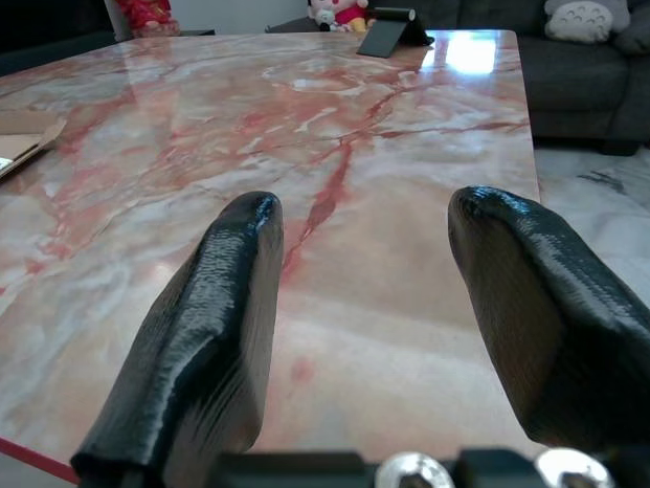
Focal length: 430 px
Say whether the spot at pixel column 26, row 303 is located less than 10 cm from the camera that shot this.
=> no
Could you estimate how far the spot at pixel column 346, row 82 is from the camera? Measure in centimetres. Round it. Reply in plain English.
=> Looking through the camera, the spot at pixel column 346, row 82 is about 54 cm away.
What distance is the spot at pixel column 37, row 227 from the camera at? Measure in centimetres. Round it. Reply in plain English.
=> Along the camera's viewing axis, the spot at pixel column 37, row 227 is 30 cm out.
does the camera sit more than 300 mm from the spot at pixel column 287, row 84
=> yes
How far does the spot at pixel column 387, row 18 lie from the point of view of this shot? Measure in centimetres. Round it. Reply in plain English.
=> From the lens, the spot at pixel column 387, row 18 is about 65 cm away.
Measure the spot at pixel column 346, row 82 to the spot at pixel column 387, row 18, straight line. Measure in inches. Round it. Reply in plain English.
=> The real-world distance between the spot at pixel column 346, row 82 and the spot at pixel column 387, row 18 is approximately 8 in.
